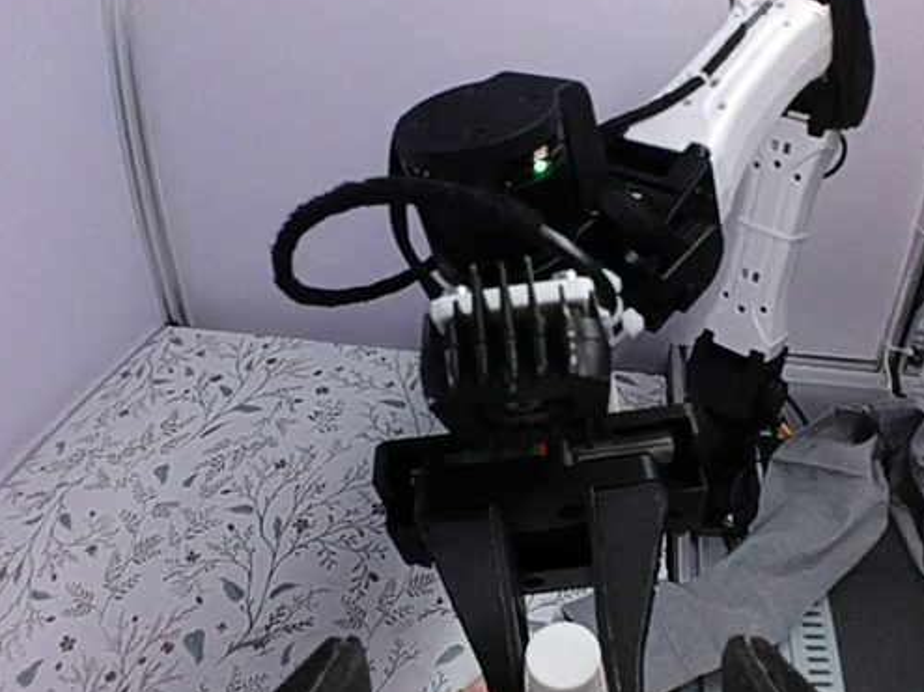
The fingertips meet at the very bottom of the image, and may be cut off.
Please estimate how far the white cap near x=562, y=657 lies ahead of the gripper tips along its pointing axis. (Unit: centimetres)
2.0 centimetres.

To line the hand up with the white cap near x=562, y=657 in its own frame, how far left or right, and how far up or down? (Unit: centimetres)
Right: 0.4 centimetres, down: 2.2 centimetres.

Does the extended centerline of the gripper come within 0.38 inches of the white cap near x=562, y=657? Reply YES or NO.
NO.

